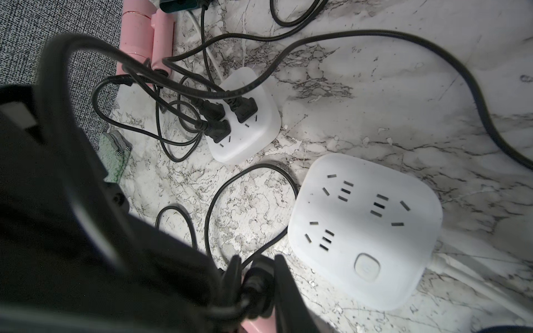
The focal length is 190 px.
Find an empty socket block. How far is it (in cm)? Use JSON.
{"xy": [375, 253], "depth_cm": 14.1}
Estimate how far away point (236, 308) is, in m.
0.067
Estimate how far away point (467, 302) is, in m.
0.133
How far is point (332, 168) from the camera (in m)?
0.163
